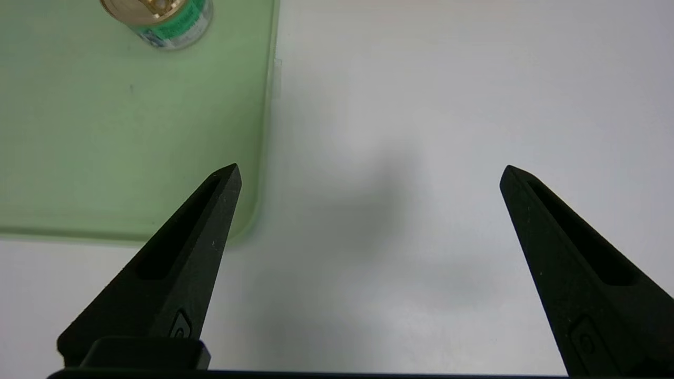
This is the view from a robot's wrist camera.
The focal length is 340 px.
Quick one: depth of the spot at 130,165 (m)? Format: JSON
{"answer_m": 0.245}

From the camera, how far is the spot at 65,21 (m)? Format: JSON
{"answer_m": 0.268}

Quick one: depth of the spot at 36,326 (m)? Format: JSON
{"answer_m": 0.227}

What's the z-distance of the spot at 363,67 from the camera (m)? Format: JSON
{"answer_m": 0.258}

